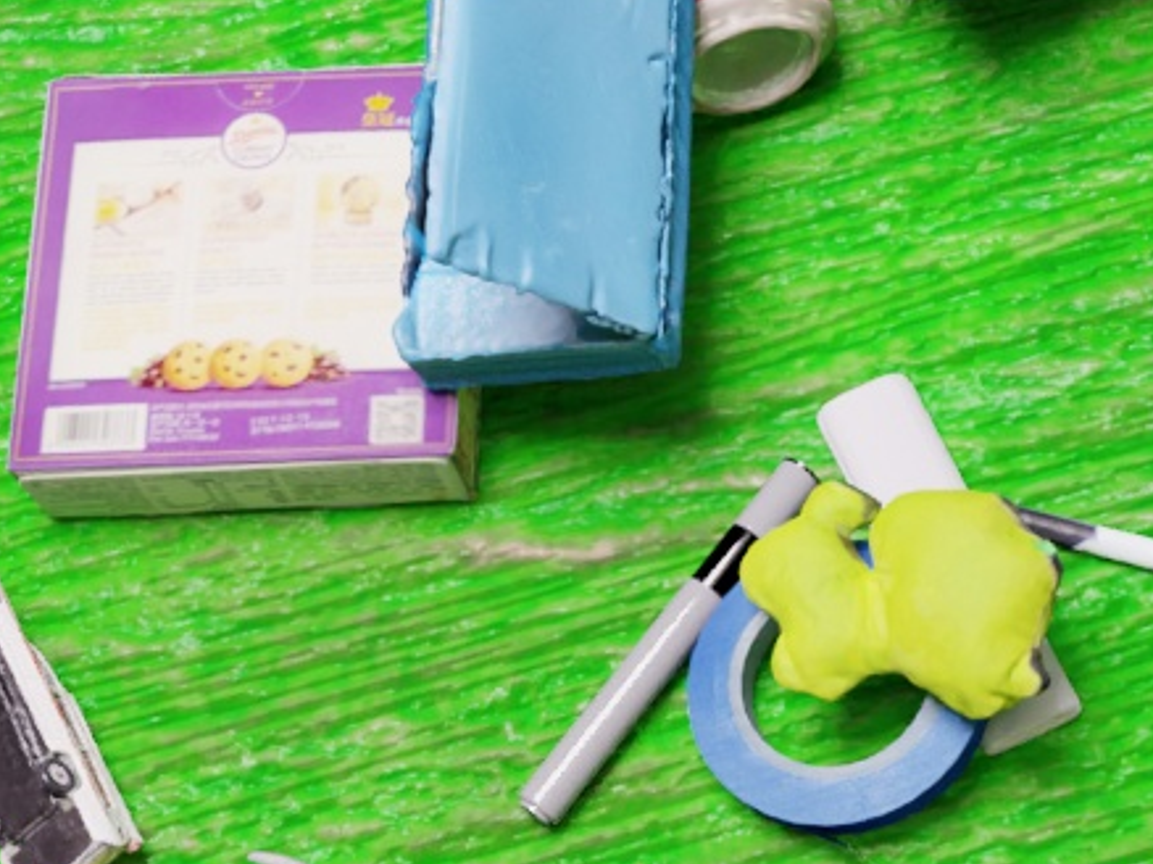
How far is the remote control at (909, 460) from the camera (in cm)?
77.3
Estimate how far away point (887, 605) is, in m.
0.71
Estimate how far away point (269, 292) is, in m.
0.78
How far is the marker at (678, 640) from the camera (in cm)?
76.4
